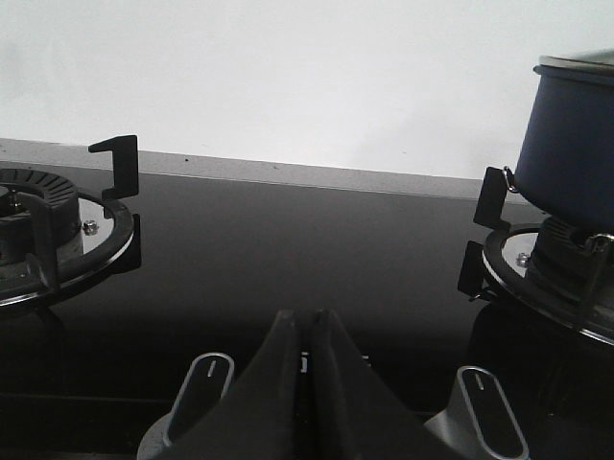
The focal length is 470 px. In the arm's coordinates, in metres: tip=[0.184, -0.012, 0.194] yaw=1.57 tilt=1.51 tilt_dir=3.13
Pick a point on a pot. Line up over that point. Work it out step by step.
Pot: at (568, 134)
Spot straight below the gripper: below the picture
Offset right in the picture ≈ 0.152 m
Offset up in the picture ≈ 0.175 m
Picture right, in the arm's axes = (cos(yaw), sin(yaw)) = (cos(1.57), sin(1.57)) = (0.001, 1.000)
Picture up, in the arm's axes = (-sin(yaw), cos(yaw)) = (-1.000, 0.001)
Move = offset right · picture right + offset up · picture up = 0.152 · (0.001, 1.000) + 0.175 · (-1.000, 0.001) = (-0.175, 0.152) m
Goal = tip + move = (0.184, -0.012) + (-0.175, 0.152) = (0.009, 0.140) m
Length of the move = √((-0.175)² + 0.152²) = 0.232 m
Lined up before moving (within 0.02 m)? 0.232 ≥ 0.02, so no
